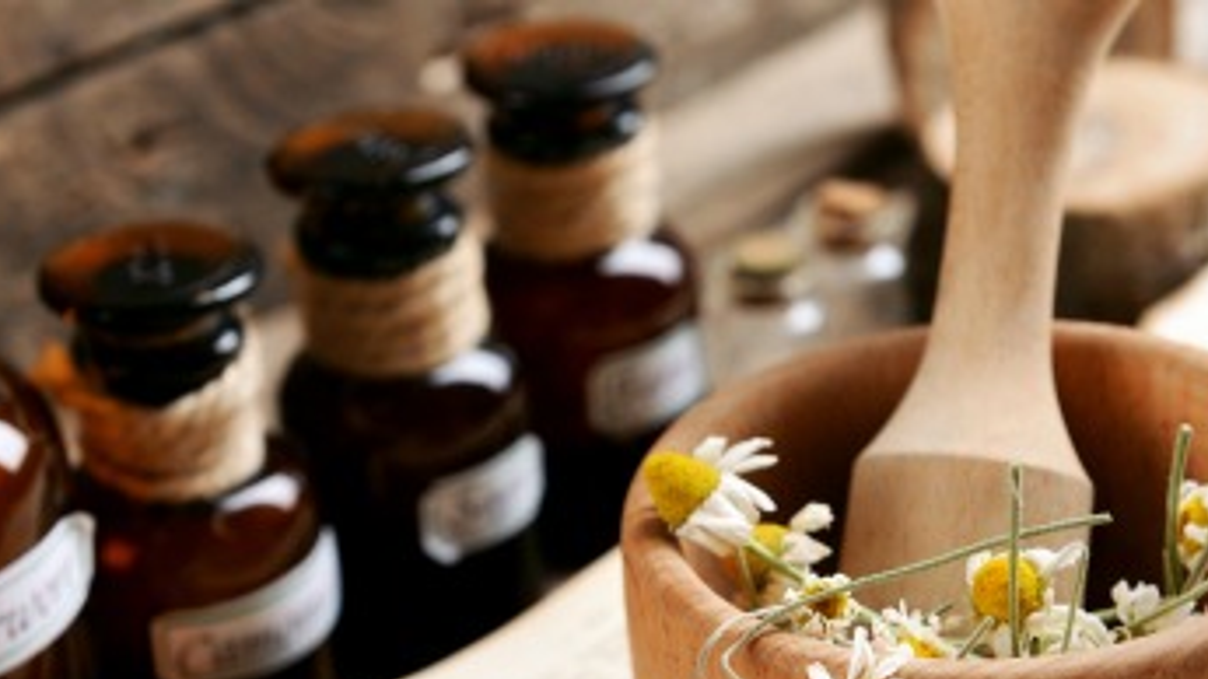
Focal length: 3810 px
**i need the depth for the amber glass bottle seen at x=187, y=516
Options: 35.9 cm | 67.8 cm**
67.8 cm

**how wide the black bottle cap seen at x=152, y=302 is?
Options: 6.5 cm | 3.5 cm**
3.5 cm

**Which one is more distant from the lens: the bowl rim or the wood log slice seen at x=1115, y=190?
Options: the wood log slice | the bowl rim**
the wood log slice

